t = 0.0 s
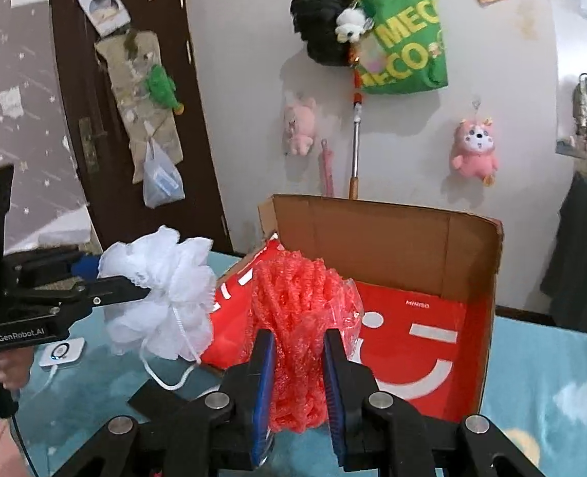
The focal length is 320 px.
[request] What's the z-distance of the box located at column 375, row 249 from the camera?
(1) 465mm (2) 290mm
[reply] (1)
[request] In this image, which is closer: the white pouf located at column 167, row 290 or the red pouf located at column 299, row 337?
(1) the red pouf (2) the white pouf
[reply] (1)
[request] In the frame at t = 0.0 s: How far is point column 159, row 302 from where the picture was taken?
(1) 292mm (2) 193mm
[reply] (2)
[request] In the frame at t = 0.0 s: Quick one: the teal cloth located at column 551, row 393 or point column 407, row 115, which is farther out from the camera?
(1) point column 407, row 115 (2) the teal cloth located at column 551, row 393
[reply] (1)
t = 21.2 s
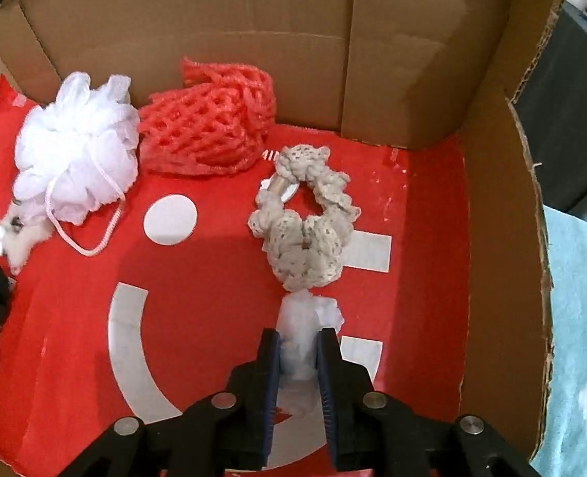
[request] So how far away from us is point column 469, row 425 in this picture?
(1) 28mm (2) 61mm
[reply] (2)
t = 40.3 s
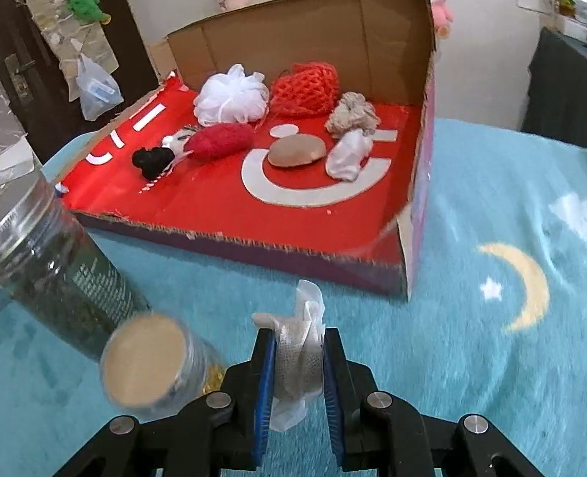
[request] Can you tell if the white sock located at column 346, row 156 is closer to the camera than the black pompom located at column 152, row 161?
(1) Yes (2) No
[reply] (1)
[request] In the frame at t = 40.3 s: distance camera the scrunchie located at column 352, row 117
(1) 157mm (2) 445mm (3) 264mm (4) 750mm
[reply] (3)
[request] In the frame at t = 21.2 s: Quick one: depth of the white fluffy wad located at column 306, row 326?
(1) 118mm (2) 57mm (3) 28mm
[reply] (1)
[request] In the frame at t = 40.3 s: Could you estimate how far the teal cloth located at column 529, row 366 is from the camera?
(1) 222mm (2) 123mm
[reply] (2)
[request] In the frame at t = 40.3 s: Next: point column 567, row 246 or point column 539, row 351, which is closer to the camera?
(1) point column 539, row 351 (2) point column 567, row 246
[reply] (1)
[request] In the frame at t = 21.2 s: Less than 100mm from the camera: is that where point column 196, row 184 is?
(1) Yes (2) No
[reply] (2)
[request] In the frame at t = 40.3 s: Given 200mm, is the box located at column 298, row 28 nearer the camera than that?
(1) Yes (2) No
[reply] (2)
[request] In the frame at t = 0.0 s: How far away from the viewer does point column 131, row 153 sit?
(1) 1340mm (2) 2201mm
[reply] (1)
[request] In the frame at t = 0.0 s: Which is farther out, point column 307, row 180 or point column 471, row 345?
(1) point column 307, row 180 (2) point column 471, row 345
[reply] (1)
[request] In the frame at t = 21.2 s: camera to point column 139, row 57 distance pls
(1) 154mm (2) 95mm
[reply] (1)
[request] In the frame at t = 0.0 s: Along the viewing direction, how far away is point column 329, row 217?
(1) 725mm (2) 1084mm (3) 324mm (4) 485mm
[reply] (4)
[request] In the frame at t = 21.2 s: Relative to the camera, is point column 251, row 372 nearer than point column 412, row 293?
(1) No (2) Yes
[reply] (2)
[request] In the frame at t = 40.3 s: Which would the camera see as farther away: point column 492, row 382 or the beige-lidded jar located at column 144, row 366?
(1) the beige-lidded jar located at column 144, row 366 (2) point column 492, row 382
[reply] (2)
